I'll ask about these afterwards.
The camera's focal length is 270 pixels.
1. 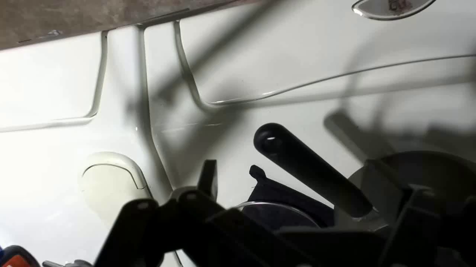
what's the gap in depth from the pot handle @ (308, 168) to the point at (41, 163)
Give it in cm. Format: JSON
{"result_cm": 25.9}
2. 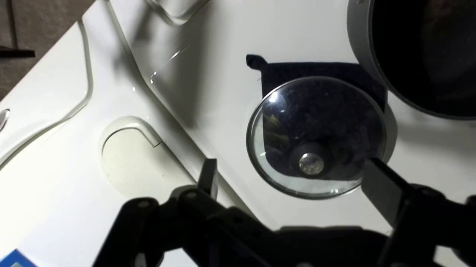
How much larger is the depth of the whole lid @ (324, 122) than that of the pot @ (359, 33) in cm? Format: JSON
{"result_cm": 10.9}
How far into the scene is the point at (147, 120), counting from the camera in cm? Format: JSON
{"result_cm": 41.4}
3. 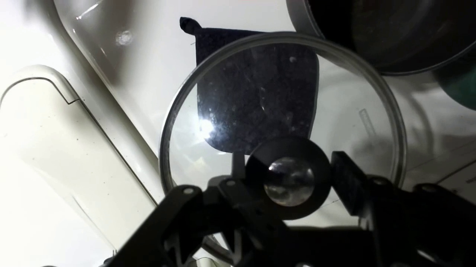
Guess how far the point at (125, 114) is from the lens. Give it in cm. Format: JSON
{"result_cm": 38.1}
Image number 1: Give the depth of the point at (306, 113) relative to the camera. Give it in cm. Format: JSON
{"result_cm": 34.6}
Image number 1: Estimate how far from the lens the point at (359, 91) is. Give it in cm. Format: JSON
{"result_cm": 32.1}
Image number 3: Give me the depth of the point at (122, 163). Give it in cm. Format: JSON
{"result_cm": 39.7}
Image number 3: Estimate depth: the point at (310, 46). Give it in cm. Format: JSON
{"result_cm": 19.5}
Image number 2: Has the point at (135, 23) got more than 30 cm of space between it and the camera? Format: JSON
{"result": true}
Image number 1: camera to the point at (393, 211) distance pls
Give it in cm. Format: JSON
{"result_cm": 13.0}
